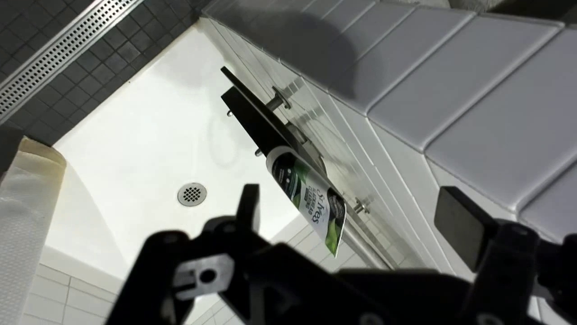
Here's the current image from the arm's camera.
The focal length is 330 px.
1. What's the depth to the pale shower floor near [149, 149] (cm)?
120.0cm
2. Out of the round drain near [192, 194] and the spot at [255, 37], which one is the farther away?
the round drain near [192, 194]
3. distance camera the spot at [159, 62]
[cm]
107.4cm
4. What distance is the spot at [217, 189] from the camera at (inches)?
55.7in
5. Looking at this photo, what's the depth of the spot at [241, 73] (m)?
1.188m
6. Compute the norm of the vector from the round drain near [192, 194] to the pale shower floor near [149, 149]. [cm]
27.5cm
